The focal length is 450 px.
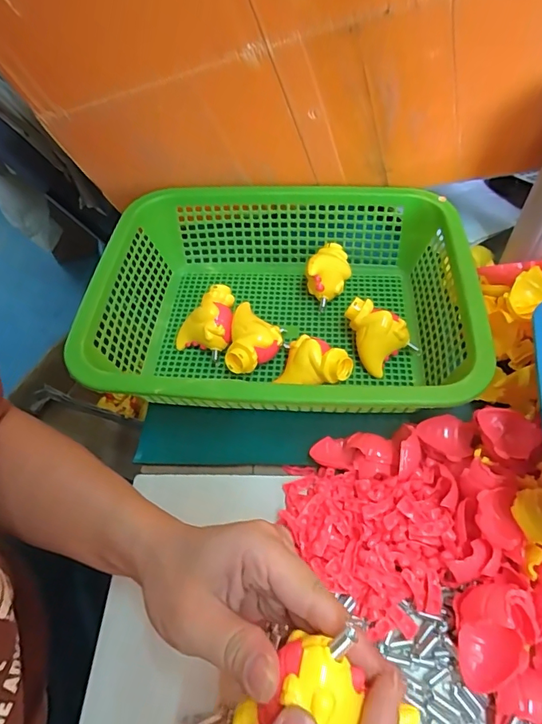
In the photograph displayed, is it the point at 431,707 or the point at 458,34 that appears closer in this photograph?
the point at 431,707

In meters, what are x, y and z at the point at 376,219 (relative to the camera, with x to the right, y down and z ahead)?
(0.118, -0.159, 0.498)

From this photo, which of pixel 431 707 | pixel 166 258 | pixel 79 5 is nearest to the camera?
pixel 431 707

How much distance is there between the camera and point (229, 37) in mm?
376

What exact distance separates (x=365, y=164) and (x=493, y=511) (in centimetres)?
37.5

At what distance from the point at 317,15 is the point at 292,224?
199mm

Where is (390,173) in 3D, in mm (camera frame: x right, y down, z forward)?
(132, -209, 493)

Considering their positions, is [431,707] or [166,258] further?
[166,258]

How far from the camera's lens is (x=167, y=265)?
53.1 centimetres

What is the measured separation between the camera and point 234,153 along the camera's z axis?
494mm

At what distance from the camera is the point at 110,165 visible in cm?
51.6

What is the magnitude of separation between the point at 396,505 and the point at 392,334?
165mm

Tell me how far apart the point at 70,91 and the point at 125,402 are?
817mm

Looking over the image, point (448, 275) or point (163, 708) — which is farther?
point (448, 275)

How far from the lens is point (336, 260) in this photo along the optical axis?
494 mm

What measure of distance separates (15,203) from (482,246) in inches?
36.14

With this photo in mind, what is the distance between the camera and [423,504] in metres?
0.34

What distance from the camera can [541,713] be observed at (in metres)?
0.28

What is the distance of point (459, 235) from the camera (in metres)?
0.44

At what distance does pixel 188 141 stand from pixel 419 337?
0.33 meters

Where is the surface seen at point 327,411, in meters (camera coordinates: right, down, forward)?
(0.053, 0.046, 0.427)

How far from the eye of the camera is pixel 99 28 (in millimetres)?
413

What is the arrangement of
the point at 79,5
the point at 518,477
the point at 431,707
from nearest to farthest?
the point at 431,707, the point at 518,477, the point at 79,5
